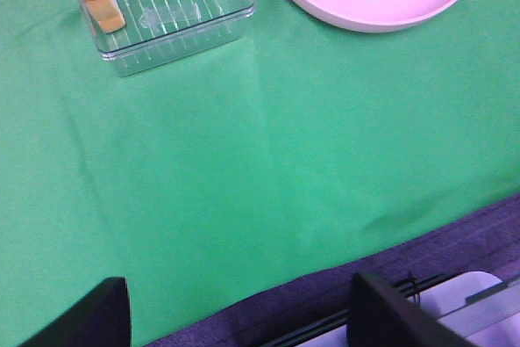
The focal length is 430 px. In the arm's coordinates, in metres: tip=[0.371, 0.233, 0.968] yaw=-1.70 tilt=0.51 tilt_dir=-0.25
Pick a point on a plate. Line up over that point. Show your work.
Plate: at (353, 15)
Going straight down, the gripper lands at: (210, 271)
Gap right in the image ≈ 0.125 m
Gap up in the image ≈ 0.229 m
Image right, in the arm's axes = (cos(yaw), sin(yaw)) = (cos(-1.70), sin(-1.70)) = (-0.129, -0.992)
Image up, in the arm's axes = (-sin(yaw), cos(yaw)) = (0.992, -0.129)
Move = gap right × image right + gap up × image up = 0.125 × (-0.129, -0.992) + 0.229 × (0.992, -0.129) = (0.211, -0.154) m
Target = tip + move = (0.371, 0.233) + (0.211, -0.154) = (0.582, 0.079) m
Length of the move = √(0.211² + (-0.154)²) = 0.261 m
Already lined up (within 0.02 m)? 0.261 ≥ 0.02, so no
